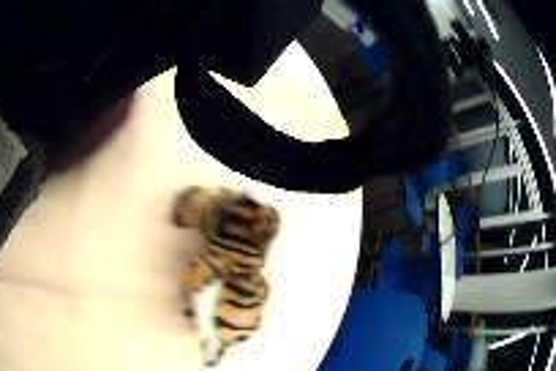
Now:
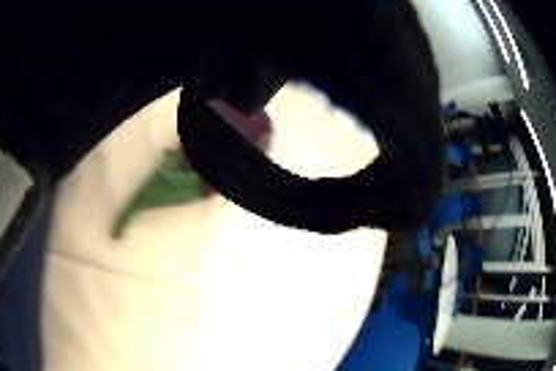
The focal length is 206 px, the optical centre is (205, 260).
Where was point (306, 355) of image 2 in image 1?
[264, 355]
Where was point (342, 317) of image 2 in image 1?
[309, 299]
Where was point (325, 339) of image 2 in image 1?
[290, 330]
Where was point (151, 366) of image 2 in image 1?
out of view
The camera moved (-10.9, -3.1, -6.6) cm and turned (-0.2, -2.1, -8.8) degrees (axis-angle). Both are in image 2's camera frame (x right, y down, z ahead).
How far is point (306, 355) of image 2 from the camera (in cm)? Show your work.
In image 1: (264, 355)
Lens distortion: too large to triangulate
Depth ≈ 31.9 cm
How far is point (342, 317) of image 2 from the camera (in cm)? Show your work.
In image 1: (309, 299)
Lens distortion: too large to triangulate
Depth ≈ 34.5 cm
